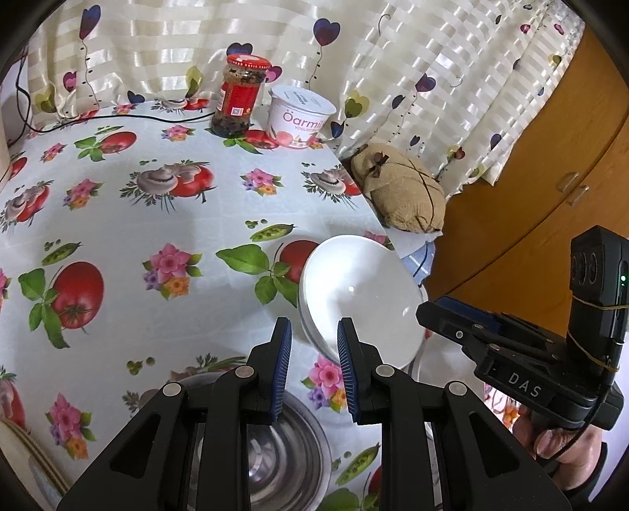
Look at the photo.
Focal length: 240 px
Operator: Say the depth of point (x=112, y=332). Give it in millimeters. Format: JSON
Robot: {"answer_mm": 142}
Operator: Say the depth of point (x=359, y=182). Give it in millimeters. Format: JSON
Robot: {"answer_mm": 608}
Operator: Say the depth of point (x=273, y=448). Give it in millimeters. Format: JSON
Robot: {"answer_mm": 148}
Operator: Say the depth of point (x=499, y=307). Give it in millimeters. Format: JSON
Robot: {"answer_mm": 699}
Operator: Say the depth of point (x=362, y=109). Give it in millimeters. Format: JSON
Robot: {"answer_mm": 487}
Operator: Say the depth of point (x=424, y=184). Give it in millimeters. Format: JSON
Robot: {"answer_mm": 574}
